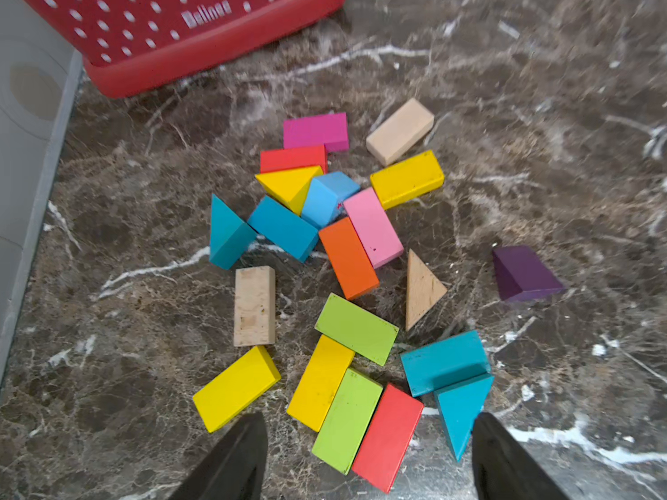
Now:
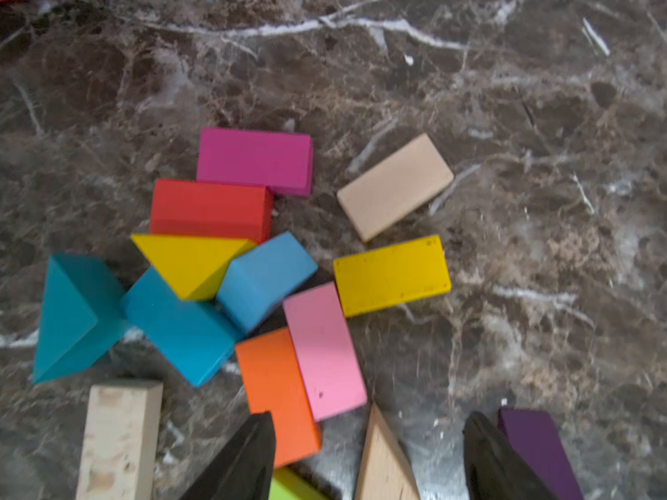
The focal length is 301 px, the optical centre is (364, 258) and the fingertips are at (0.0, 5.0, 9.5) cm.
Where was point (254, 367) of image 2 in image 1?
[331, 242]
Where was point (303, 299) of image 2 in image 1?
[355, 199]
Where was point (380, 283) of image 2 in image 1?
[400, 182]
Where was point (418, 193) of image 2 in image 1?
[415, 129]
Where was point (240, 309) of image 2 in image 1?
[318, 211]
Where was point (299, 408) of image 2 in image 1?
[362, 260]
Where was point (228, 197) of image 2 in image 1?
[303, 152]
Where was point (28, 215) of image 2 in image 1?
[185, 191]
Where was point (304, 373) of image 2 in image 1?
[363, 240]
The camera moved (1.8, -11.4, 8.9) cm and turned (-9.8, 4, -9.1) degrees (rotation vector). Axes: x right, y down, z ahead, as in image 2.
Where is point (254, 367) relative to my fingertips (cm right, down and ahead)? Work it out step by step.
Match in image 1: (331, 242)
Lens distortion: small
Without the rotation = (331, 242) rotated by (9.8, -4, 9.1) degrees = (316, 182)
Parallax in y = 182 - 367 = -185 px
Pixels from centre = 182 - 258 = -76 px
Depth = (focal length * move down - pixels from centre * move ahead) / parallax = (301 * (-11.4) - (-76) * 8.9) / (-185) = (-3431.4 - (-676.4)) / (-185) = -2755 / (-185) = 14.9 cm
Right of the camera ~ -5.5 cm
Down from the camera ~ 5.0 cm
Offset = (right, down, depth) - fingertips = (-5.5, 5.0, 14.9) - (0.0, 5.0, 9.5) = (-5.5, 0.0, 5.4) cm
Between the fingers? no
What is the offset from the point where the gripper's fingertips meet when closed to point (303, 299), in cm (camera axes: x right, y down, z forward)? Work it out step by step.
Match in image 1: (355, 199)
Lens distortion: small
Without the rotation = (355, 199) rotated by (9.8, -4, 9.1) degrees = (347, 141)
Parallax in y = 141 - 299 = -158 px
Pixels from centre = 141 - 258 = -117 px
Depth = (focal length * move down - pixels from centre * move ahead) / parallax = (301 * (-11.4) - (-117) * 8.9) / (-158) = (-3431.4 - (-1041.3)) / (-158) = -2390.1 / (-158) = 15.1 cm
Right of the camera ~ -3.1 cm
Down from the camera ~ 1.9 cm
Offset = (right, down, depth) - fingertips = (-3.1, 1.9, 15.1) - (0.0, 5.0, 9.5) = (-3.1, -3.1, 5.6) cm
Between the fingers? no
